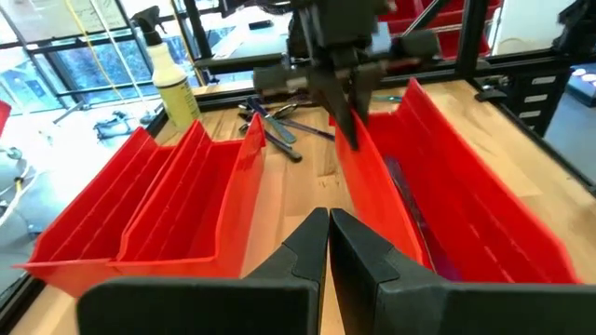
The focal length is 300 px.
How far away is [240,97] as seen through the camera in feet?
2.532

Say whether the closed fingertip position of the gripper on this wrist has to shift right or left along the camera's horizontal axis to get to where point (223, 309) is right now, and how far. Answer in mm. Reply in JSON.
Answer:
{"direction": "left", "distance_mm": 19}

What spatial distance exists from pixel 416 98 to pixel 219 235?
0.266 m

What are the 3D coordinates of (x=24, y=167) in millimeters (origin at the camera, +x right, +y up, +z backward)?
(-2623, 24, -2832)

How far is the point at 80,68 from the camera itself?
10.803ft

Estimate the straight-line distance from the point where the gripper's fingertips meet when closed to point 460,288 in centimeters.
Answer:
7.5

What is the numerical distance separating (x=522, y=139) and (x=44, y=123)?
4444 mm

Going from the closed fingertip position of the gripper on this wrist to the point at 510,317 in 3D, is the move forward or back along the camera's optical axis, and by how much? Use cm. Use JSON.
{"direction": "back", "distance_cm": 7.4}

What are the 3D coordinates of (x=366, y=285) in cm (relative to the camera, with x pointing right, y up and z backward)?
(1.4, -2.4, -6.4)

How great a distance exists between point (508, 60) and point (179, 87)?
752 millimetres

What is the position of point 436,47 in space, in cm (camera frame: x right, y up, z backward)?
(12.9, 11.7, -28.6)

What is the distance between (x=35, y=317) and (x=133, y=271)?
7.89 inches

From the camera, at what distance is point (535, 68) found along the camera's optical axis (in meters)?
0.671

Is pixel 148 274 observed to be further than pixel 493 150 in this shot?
No

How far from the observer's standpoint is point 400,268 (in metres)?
0.063

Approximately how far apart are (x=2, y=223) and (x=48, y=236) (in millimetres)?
2677

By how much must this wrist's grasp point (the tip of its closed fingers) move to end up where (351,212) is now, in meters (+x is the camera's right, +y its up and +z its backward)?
(0.062, -0.041, -0.318)

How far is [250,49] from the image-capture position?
4.042 ft

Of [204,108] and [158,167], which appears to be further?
[204,108]

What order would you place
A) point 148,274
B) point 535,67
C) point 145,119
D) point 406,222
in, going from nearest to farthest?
point 406,222 → point 148,274 → point 535,67 → point 145,119

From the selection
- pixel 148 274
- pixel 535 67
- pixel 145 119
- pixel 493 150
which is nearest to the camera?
pixel 148 274

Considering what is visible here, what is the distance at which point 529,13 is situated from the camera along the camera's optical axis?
2603 millimetres

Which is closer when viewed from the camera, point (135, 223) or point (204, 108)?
point (135, 223)

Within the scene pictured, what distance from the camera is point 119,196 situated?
1.428 ft

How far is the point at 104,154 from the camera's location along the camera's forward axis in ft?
9.450

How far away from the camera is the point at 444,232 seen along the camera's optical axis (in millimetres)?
306

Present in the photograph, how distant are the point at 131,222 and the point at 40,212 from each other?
2.668 metres
